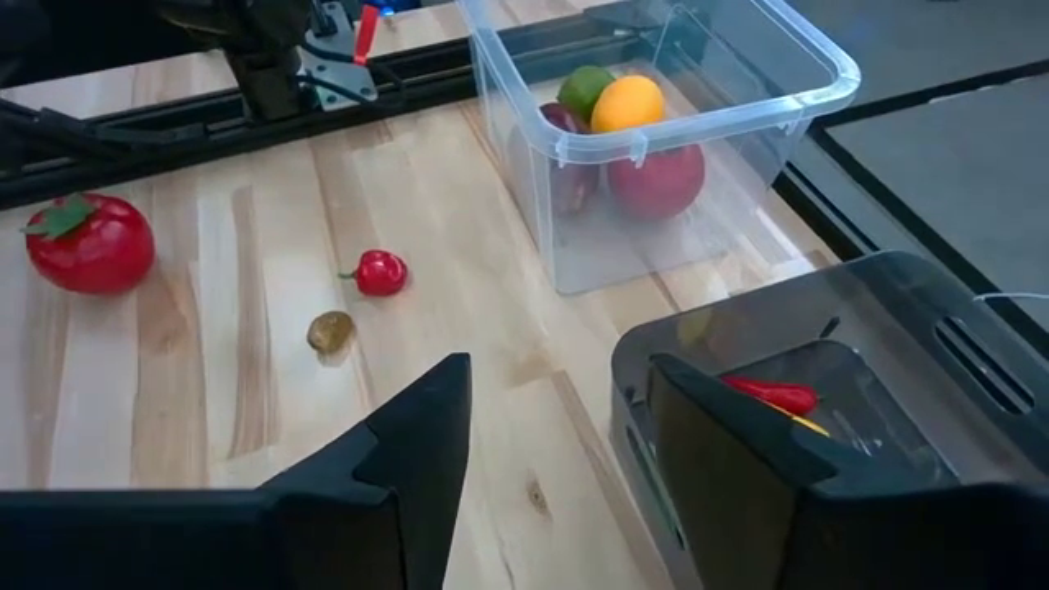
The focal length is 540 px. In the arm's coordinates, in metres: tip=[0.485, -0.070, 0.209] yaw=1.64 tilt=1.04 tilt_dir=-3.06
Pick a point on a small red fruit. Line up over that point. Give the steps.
Small red fruit: at (658, 189)
Spot straight below the gripper: (554, 585)
Gap right in the picture ≈ 0.064 m
Gap up in the picture ≈ 0.182 m
Picture right, in the arm's axes = (cos(yaw), sin(yaw)) = (cos(1.64), sin(1.64)) = (-0.069, 0.998)
Picture up, in the arm's axes = (-sin(yaw), cos(yaw)) = (-0.998, -0.069)
Move = gap right × picture right + gap up × picture up = 0.064 × (-0.069, 0.998) + 0.182 × (-0.998, -0.069) = (-0.186, 0.051) m
New position = tip + move = (0.485, -0.070) + (-0.186, 0.051) = (0.299, -0.019) m
Distance to move = √((-0.186)² + 0.051²) = 0.193 m
Already lined up (within 0.02 m)? 0.193 ≥ 0.02, so no
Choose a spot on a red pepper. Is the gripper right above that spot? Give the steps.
Red pepper: at (381, 276)
Spot straight below the gripper: (554, 585)
Gap right in the picture ≈ -0.113 m
Gap up in the picture ≈ 0.184 m
Picture right, in the arm's axes = (cos(yaw), sin(yaw)) = (cos(1.64), sin(1.64)) = (-0.069, 0.998)
Picture up, in the arm's axes = (-sin(yaw), cos(yaw)) = (-0.998, -0.069)
Move = gap right × picture right + gap up × picture up = -0.113 × (-0.069, 0.998) + 0.184 × (-0.998, -0.069) = (-0.176, -0.125) m
New position = tip + move = (0.485, -0.070) + (-0.176, -0.125) = (0.309, -0.195) m
Distance to move = √((-0.176)² + (-0.125)²) = 0.216 m
Lined up (within 0.02 m)? 0.216 ≥ 0.02, so no
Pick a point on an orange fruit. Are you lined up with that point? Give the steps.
Orange fruit: at (628, 107)
Spot straight below the gripper: (554, 585)
Gap right in the picture ≈ 0.069 m
Gap up in the picture ≈ 0.321 m
Picture right, in the arm's axes = (cos(yaw), sin(yaw)) = (cos(1.64), sin(1.64)) = (-0.069, 0.998)
Picture up, in the arm's axes = (-sin(yaw), cos(yaw)) = (-0.998, -0.069)
Move = gap right × picture right + gap up × picture up = 0.069 × (-0.069, 0.998) + 0.321 × (-0.998, -0.069) = (-0.325, 0.047) m
New position = tip + move = (0.485, -0.070) + (-0.325, 0.047) = (0.160, -0.023) m
Distance to move = √((-0.325)² + 0.047²) = 0.328 m
Lined up (within 0.02 m)? 0.328 ≥ 0.02, so no
